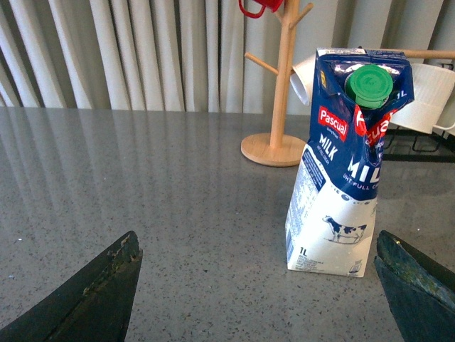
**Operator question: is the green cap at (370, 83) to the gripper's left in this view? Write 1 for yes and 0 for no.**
0

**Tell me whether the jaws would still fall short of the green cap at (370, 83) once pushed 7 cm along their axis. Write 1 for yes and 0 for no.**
1

